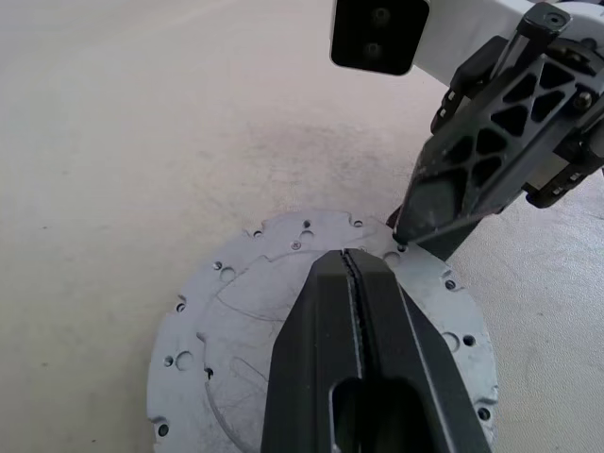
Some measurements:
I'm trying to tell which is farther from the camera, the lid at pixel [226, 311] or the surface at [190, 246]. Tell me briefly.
I think the surface at [190, 246].
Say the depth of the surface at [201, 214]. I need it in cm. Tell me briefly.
It's roughly 18.7 cm from the lens.
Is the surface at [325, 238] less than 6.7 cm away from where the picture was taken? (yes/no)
No.
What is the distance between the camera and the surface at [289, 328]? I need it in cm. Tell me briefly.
Its depth is about 7.5 cm.
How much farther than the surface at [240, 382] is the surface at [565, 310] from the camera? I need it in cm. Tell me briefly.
7.7 cm farther.
